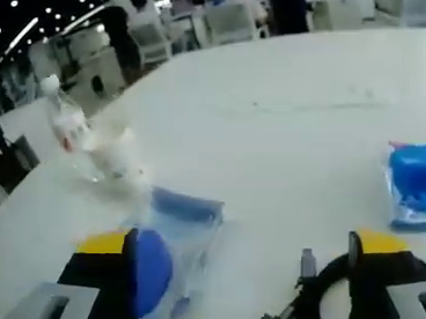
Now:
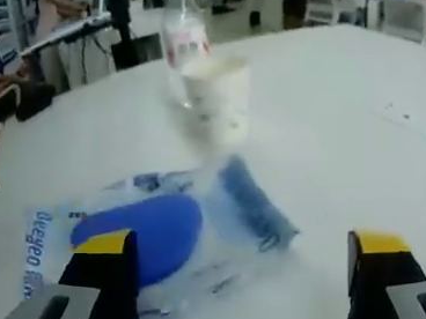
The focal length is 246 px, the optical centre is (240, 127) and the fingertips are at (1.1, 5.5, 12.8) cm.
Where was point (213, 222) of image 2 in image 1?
[169, 234]
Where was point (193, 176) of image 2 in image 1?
[133, 220]
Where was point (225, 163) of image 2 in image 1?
[151, 196]
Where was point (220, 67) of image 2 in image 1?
[111, 132]
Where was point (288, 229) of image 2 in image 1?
[215, 204]
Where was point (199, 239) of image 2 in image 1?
[170, 253]
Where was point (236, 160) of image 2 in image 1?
[158, 189]
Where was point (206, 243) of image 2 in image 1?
[176, 250]
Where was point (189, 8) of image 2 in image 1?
[61, 97]
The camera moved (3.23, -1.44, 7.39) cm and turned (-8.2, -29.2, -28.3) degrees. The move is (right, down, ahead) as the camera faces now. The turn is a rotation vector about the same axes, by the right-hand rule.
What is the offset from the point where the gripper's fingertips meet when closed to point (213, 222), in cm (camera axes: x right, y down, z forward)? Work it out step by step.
Match in image 1: (169, 234)
Lens distortion: too large to triangulate
Estimated depth: about 16.6 cm
Right of the camera: about -1.9 cm
Down from the camera: about 6.8 cm
From the fingertips = (right, down, depth) - fingertips = (-1.9, 6.8, 16.6) - (1.1, 5.5, 12.8) = (-3.0, 1.3, 3.8) cm
If I closed now, would that point be between the fingertips? no
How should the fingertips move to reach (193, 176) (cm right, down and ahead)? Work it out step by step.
Match in image 1: (133, 220)
Lens distortion: too large to triangulate
Estimated depth: about 21.0 cm
Right of the camera = (x - centre x) * depth / focal length = (193 - 240) * 21.0 / 246 = -4.0 cm
Down from the camera = (y - centre y) * depth / focal length = (176 - 127) * 21.0 / 246 = 4.2 cm
From the fingertips = (right, down, depth) - fingertips = (-4.0, 4.2, 21.0) - (1.1, 5.5, 12.8) = (-5.1, -1.3, 8.2) cm
If I closed now, would that point be between the fingertips? no
